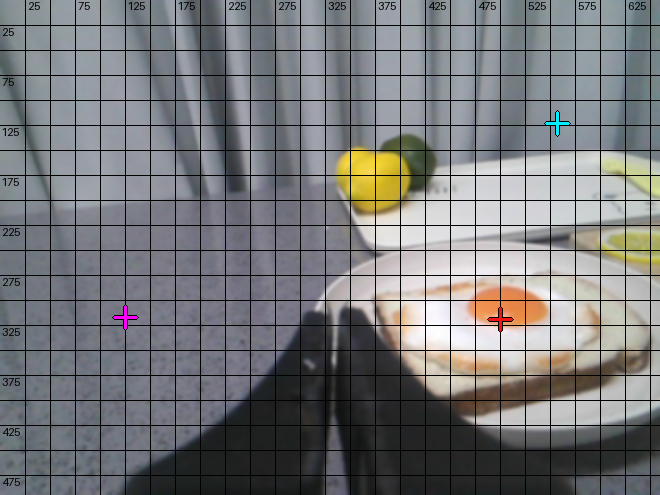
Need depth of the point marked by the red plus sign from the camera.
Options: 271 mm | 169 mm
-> 271 mm
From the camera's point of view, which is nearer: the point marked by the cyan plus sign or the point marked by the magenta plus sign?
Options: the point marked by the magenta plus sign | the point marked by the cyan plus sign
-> the point marked by the magenta plus sign
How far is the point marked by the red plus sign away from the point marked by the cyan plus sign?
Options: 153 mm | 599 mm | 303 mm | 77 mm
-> 599 mm
